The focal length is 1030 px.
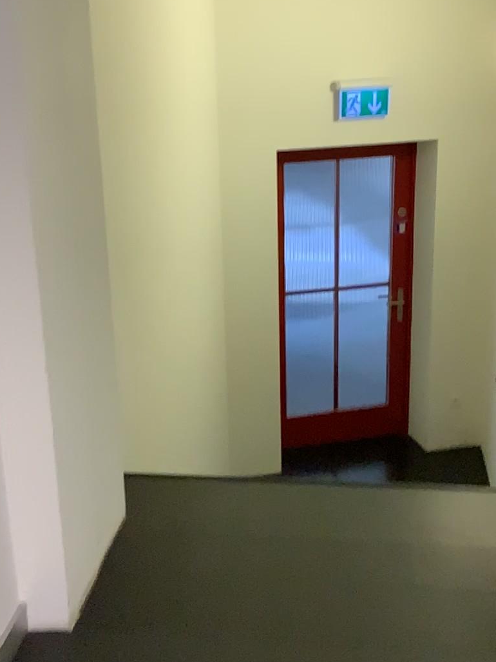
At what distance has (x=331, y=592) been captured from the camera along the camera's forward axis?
2729 millimetres

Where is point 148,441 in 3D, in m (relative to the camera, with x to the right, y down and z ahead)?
(-0.41, 0.45, 4.19)

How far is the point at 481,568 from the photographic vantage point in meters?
2.82

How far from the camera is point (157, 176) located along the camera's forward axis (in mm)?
4121

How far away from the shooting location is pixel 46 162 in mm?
2397

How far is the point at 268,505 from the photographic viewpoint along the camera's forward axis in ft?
10.6

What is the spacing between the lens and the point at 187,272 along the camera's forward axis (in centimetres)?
419

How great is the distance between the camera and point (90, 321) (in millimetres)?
2662

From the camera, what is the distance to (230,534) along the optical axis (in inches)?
120

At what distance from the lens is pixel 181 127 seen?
13.7ft
